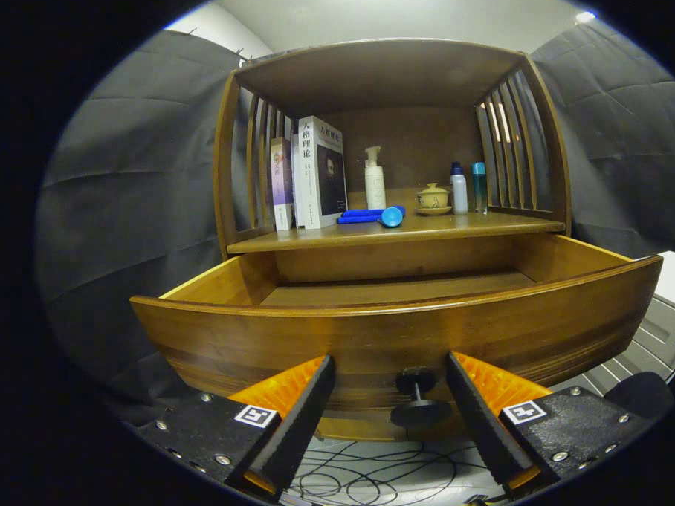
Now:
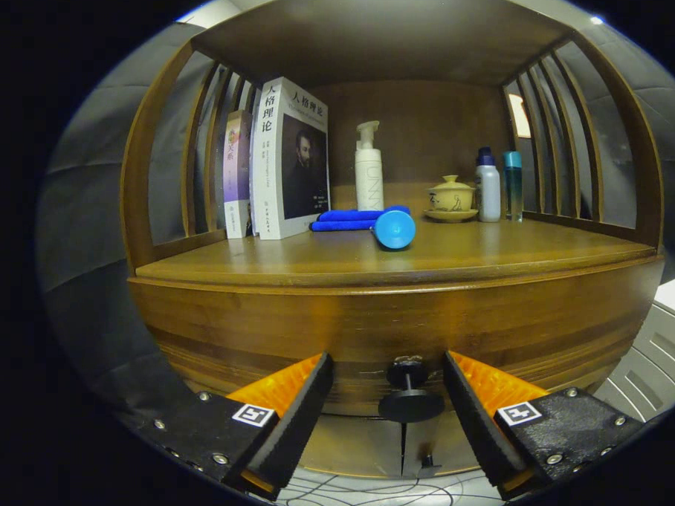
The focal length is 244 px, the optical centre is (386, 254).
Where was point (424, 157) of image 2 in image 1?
[414, 169]
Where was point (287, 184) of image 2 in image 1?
[322, 193]
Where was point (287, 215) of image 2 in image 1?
[323, 213]
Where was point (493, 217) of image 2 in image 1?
[462, 211]
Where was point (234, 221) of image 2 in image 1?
[282, 218]
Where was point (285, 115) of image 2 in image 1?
[318, 145]
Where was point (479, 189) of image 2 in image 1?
[452, 192]
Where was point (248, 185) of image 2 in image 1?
[292, 193]
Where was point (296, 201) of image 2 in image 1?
[327, 204]
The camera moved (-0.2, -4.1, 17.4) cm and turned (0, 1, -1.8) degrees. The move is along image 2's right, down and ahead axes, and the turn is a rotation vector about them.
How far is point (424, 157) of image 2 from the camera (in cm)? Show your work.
In image 1: (414, 169)
Lens distortion: too large to triangulate
Depth by eye ≈ 45.2 cm
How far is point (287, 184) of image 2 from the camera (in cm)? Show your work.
In image 1: (322, 193)
Lens distortion: too large to triangulate
Depth by eye ≈ 29.1 cm
